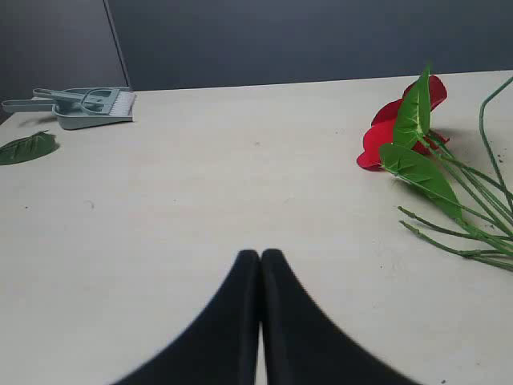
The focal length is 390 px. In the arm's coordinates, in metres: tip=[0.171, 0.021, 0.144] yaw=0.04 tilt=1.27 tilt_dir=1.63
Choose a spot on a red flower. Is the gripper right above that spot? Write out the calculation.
Red flower: pixel (405, 132)
Where the gripper would land: below the picture
Gap right in the picture ~ 0.142 m
Gap up in the picture ~ 0.261 m
Picture right, in the arm's axes = (cos(yaw), sin(yaw)) = (cos(0.04), sin(0.04)) = (0.999, 0.040)
Picture up, in the arm's axes = (-sin(yaw), cos(yaw)) = (-0.040, 0.999)
Move = gap right * picture right + gap up * picture up = 0.142 * (0.999, 0.040) + 0.261 * (-0.040, 0.999) = (0.131, 0.266) m
New position = tip + move = (0.171, 0.021) + (0.131, 0.266) = (0.302, 0.287) m
Distance to move = sqrt(0.131**2 + 0.266**2) = 0.297 m
Lined up (within 0.02 m)? 0.297 >= 0.02, so no
